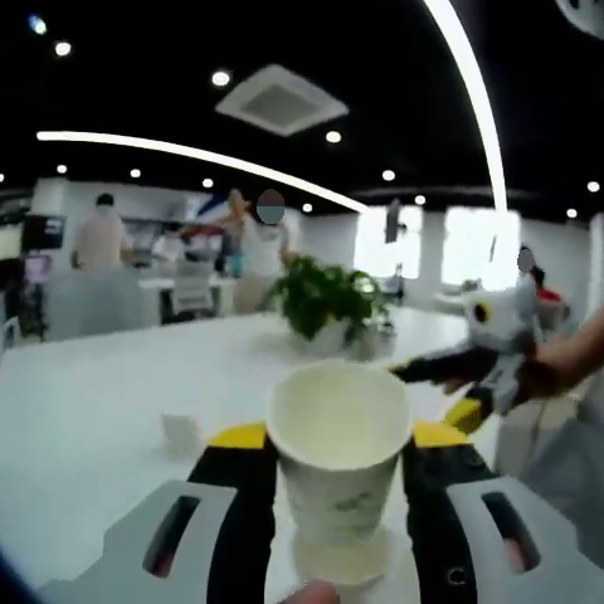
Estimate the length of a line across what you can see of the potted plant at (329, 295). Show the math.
Actual span ≈ 28.4 cm
Edge pixels: (289, 324), (363, 272)
Span in pixels = √((363 - 289)² + (324 - 272)²) = 90 px
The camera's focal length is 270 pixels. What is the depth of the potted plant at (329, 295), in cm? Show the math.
Depth = focal length × actual span / span in pixels = 270 × 28.4 / 90 = 85.2 cm
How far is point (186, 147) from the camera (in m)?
2.657
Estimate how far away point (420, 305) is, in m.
5.509
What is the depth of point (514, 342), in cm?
22.4
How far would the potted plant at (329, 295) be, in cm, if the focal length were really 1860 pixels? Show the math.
Depth = focal length × actual span / span in pixels = 1860 × 28.4 / 90 = 586.9 cm
